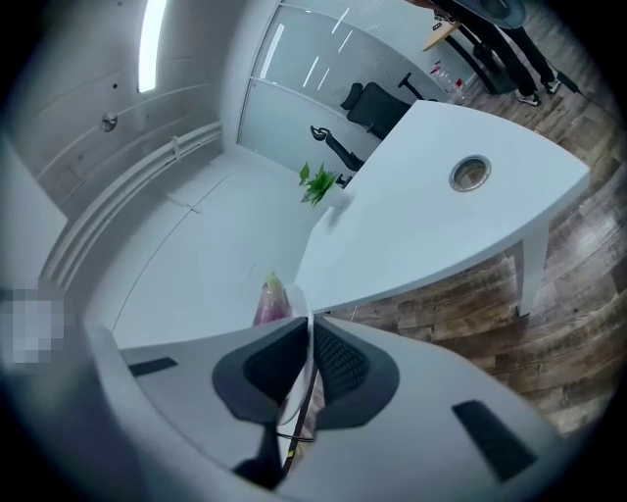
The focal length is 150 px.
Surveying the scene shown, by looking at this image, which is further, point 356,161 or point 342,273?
point 356,161

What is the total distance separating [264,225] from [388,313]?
1.69 meters

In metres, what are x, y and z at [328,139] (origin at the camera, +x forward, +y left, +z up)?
(1.306, -0.163, 1.097)

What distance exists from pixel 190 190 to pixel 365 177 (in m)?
2.38

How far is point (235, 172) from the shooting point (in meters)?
2.14

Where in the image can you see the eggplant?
(270,302)

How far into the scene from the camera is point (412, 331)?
74.7 centimetres

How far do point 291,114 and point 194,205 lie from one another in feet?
5.95

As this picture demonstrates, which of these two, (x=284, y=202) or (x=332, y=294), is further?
(x=284, y=202)

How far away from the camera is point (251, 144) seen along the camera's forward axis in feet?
6.89

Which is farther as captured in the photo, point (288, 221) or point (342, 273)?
point (288, 221)

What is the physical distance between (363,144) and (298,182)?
1225mm

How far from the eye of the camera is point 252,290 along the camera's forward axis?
1.50m

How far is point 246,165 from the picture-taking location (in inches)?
89.55

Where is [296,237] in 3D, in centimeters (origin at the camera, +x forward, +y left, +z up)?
(197.2, 21.8, 13.5)

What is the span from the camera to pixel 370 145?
1.71 meters

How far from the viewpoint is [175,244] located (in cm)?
136.4

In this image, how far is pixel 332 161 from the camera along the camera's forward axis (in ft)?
6.71
